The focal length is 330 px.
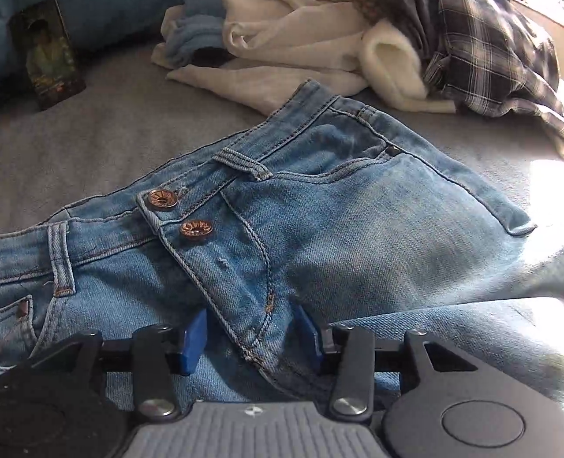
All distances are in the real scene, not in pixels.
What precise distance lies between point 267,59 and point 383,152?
0.171m

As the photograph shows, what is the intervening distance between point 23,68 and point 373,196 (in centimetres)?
49.2

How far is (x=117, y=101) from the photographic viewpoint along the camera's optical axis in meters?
0.326

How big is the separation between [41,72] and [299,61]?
35.1 centimetres

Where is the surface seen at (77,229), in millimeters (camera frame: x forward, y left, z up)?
(182, 130, 1)

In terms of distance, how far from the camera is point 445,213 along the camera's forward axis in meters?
0.189

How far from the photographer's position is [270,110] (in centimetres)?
29.2

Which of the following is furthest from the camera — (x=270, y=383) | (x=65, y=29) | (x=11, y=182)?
(x=65, y=29)

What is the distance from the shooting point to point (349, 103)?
0.834 ft

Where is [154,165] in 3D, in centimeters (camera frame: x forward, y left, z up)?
(25.3, 10.4, 5.3)

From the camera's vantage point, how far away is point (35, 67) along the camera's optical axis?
1.055 ft

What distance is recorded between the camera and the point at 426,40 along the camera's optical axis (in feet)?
0.924

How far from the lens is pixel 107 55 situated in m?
0.427

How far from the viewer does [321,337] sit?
3.99 inches

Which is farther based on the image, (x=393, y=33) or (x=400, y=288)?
(x=393, y=33)

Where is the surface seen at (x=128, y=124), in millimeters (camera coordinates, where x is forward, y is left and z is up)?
(292, 150, 105)

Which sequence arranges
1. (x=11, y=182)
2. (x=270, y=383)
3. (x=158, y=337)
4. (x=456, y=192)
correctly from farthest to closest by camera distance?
(x=11, y=182) > (x=456, y=192) > (x=270, y=383) > (x=158, y=337)

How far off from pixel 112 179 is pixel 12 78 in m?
0.341

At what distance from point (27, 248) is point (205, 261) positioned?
124 mm

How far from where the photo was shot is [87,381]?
0.198ft

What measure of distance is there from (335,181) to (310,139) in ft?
0.153

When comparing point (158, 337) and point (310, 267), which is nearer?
point (158, 337)

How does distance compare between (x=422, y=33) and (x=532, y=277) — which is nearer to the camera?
(x=532, y=277)
